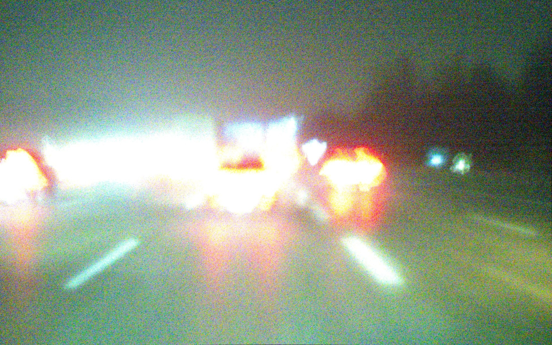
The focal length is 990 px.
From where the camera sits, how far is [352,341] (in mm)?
7988

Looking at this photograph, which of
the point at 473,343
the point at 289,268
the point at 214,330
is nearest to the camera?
the point at 473,343

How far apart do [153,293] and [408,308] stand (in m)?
2.88

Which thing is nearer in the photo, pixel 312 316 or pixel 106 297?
pixel 312 316

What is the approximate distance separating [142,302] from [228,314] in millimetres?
1094

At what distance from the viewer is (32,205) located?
2817cm

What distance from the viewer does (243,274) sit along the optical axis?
42.0ft

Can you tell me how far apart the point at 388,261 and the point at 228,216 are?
27.1ft

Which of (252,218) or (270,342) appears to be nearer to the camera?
(270,342)

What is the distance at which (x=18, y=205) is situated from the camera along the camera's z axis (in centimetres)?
2811

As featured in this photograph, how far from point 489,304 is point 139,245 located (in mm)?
7756

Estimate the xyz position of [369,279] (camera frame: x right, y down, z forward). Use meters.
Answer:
(1.16, 1.33, 11.94)

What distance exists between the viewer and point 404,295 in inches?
418

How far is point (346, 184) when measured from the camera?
134 ft

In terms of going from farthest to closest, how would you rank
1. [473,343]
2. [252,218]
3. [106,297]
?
[252,218]
[106,297]
[473,343]

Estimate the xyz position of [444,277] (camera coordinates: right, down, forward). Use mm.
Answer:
(2150, 1355, 12412)

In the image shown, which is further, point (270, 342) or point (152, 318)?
point (152, 318)

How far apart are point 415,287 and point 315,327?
2.94 m

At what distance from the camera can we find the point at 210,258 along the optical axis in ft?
47.3

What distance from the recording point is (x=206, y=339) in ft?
26.9

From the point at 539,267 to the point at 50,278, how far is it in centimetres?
654

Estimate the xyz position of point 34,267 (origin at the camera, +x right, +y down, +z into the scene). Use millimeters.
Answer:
(-3206, 1310, 13161)

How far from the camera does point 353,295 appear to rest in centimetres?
1055
